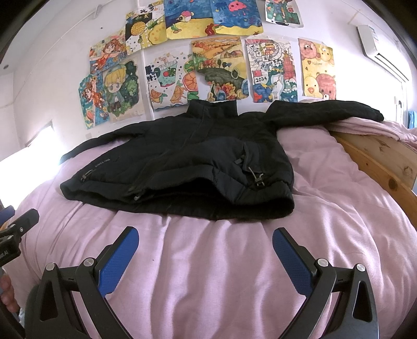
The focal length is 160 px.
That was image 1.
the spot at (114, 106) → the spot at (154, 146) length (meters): 0.577
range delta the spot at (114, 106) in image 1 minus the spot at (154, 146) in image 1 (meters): 0.292
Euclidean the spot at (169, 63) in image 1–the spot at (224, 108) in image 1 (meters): 0.388
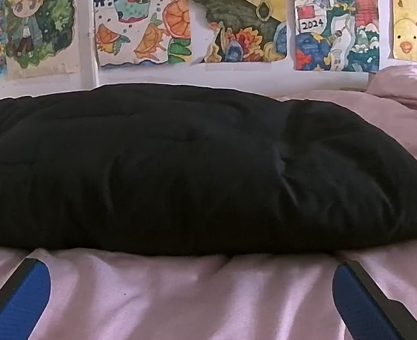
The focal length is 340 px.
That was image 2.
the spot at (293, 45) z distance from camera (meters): 0.837
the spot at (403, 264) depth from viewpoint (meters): 0.182
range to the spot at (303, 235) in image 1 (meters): 0.147
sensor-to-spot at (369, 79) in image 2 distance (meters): 0.811
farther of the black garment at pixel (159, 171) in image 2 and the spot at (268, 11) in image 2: spot at (268, 11) in image 2
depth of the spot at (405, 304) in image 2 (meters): 0.151
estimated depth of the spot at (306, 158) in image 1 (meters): 0.296
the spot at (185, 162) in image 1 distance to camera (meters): 0.229
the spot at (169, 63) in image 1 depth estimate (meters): 0.641
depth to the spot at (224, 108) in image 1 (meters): 0.654
